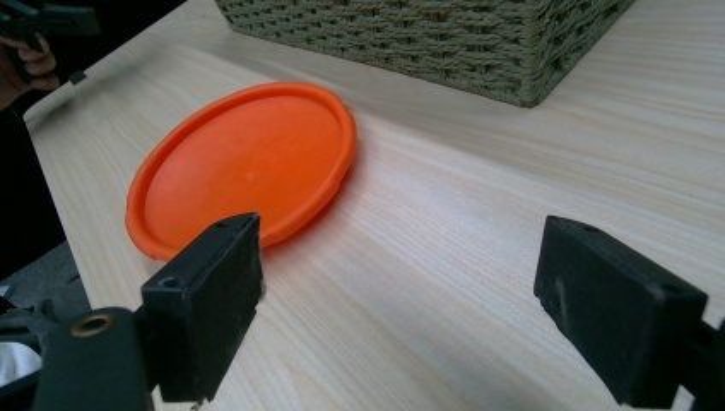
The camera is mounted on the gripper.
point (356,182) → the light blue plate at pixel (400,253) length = light blue plate not visible
line length point (272,288) to the plate at pixel (243,168) = 10.0 cm
